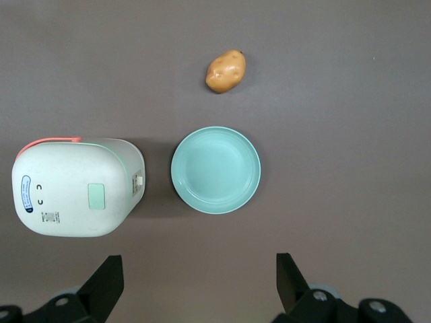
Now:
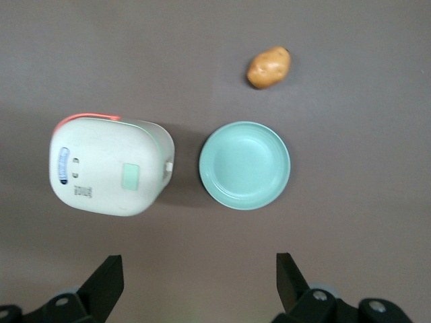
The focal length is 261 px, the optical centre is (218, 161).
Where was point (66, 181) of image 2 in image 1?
[32, 209]
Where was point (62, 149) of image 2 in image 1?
[24, 177]
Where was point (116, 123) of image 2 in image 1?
[76, 144]
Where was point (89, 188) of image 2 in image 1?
[56, 213]
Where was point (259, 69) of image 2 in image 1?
[216, 74]
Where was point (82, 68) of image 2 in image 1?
[42, 93]
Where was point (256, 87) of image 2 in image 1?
[217, 92]
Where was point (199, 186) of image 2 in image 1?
[175, 195]
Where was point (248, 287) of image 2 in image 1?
[237, 290]
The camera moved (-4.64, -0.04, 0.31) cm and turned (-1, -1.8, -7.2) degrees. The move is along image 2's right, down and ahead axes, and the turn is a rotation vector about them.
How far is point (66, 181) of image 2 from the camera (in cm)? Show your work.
Match in image 1: (32, 209)
Lens distortion: small
Corrected for the turn = (32, 209) rotated by (1, 1.8, 7.2) degrees = (40, 181)
Shift in x = 40 - 66 = -26 px
Pixels from centre = 40 - 218 = -178 px
Depth = (focal length * move right - pixels from centre * move ahead) / shift = (261 * (-4.64) - (-178) * 0.31) / (-26) = (-1211.04 - (-55.18)) / (-26) = -1155.86 / (-26) = 44.5 cm
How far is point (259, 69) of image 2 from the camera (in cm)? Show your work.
Match in image 1: (216, 74)
Lens distortion: small
Corrected for the turn = (216, 74) rotated by (1, 1.8, 7.2) degrees = (235, 70)
Shift in x = 235 - 259 = -24 px
Pixels from centre = 235 - 218 = 17 px
Depth = (focal length * move right - pixels from centre * move ahead) / shift = (261 * (-4.64) - 17 * 0.31) / (-24) = (-1211.04 - 5.27) / (-24) = -1216.31 / (-24) = 50.7 cm
